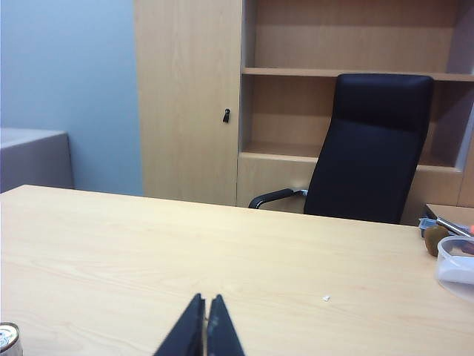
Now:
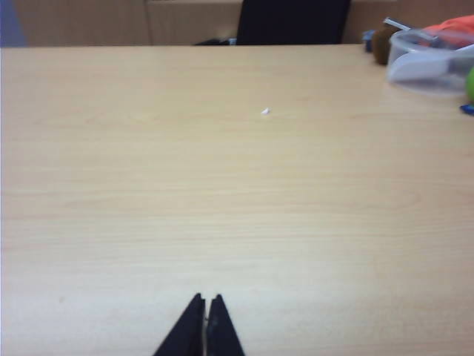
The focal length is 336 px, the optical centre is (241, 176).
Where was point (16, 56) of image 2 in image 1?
[143, 208]
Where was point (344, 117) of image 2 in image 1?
[393, 316]
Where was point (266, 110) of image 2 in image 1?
[327, 297]
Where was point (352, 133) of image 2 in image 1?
[398, 335]
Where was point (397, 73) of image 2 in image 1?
[445, 274]
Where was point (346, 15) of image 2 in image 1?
[407, 190]
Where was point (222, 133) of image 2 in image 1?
[290, 316]
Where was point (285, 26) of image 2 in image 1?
[352, 190]
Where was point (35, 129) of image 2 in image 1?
[156, 288]
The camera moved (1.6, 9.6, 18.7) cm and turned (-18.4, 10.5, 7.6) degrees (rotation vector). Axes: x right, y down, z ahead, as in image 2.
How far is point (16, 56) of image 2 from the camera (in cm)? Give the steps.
In image 1: (143, 208)
Lens distortion: small
Corrected for the turn = (143, 208) rotated by (18.4, -10.5, -7.6) degrees = (67, 115)
Shift in y = 115 − 56 = 59 px
Pixels from centre = 115 − 176 = -61 px
Depth = (focal length × move down − pixels from centre × move ahead) / shift = (336 × 9.6 − (-61) × 18.7) / 59 = (3225.6 − (-1140.7)) / 59 = 4366.3 / 59 = 74.0 cm
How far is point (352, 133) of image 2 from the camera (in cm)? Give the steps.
In image 1: (398, 335)
Lens distortion: small
Corrected for the turn = (398, 335) rotated by (18.4, -10.5, -7.6) degrees = (329, 196)
Shift in y = 196 − 133 = 63 px
Pixels from centre = 196 − 176 = 20 px
Depth = (focal length × move down − pixels from centre × move ahead) / shift = (336 × 9.6 − 20 × 18.7) / 63 = (3225.6 − 374) / 63 = 2851.6 / 63 = 45.3 cm
